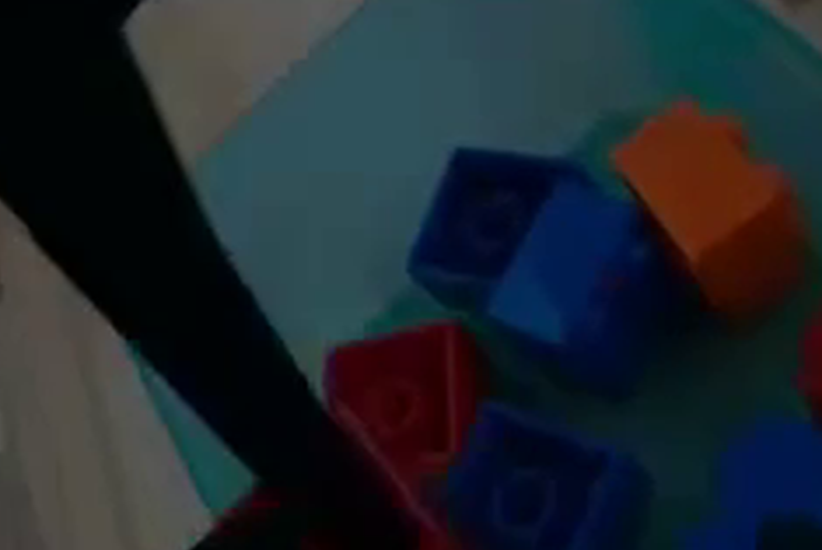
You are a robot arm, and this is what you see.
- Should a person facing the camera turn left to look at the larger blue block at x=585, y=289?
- Yes.
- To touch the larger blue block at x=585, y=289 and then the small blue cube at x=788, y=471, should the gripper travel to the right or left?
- Right.
